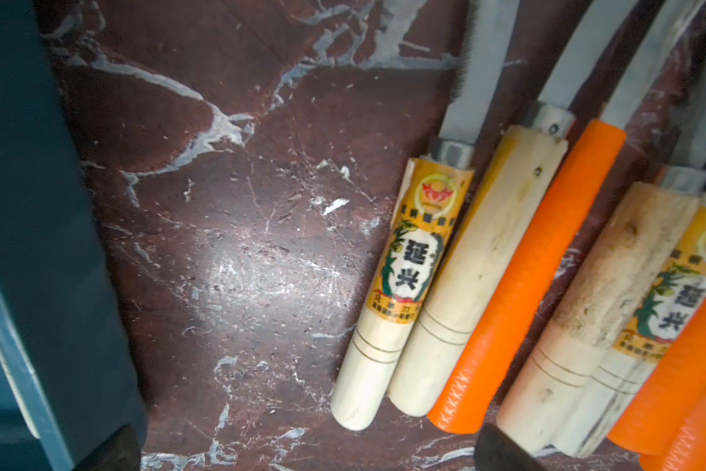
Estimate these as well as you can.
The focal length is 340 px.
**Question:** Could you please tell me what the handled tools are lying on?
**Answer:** They are lying on a dark reddish-brown surface with pale, marble-like veins.

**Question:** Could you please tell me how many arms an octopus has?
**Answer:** An octopus has eight arms.

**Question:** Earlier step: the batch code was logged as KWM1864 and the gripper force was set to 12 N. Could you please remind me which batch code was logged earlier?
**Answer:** The batch code was KWM1864.

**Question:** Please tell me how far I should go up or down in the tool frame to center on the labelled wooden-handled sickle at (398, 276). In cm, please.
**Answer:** 1.7 cm up.

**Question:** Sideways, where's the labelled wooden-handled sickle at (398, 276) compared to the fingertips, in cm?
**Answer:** 3.7 cm to the right.

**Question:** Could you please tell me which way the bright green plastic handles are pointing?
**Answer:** The plastic handles are orange, not green.

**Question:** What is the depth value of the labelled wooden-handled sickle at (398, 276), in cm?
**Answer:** About 13.8 cm.

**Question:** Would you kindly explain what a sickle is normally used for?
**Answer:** A sickle is normally used for cutting grass or harvesting crops by hand.

